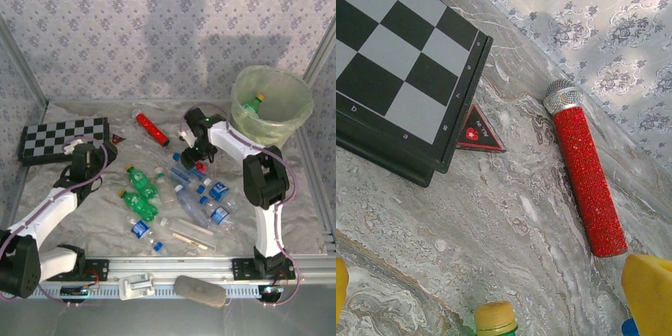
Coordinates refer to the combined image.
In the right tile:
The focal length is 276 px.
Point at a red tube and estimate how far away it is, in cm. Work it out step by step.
Pixel: (588, 179)
Opposite edges: (557, 80), (610, 256)
Size in pixels = √((610 − 557)² + (256 − 80)²) = 184 px
Real size ≈ 22.5 cm
Depth = focal length × real size ÷ size in pixels = 276 × 22.5 ÷ 184 = 33.8 cm
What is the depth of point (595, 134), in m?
0.43
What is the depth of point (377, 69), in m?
0.21
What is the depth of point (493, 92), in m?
0.34
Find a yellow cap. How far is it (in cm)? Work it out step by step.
Pixel: (495, 318)
Opposite edges: (474, 318), (514, 318)
Size in pixels = 514 − 474 = 40 px
Real size ≈ 3.0 cm
Depth = focal length × real size ÷ size in pixels = 276 × 3.0 ÷ 40 = 20.7 cm
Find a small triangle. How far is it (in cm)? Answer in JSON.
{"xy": [479, 131], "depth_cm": 29.5}
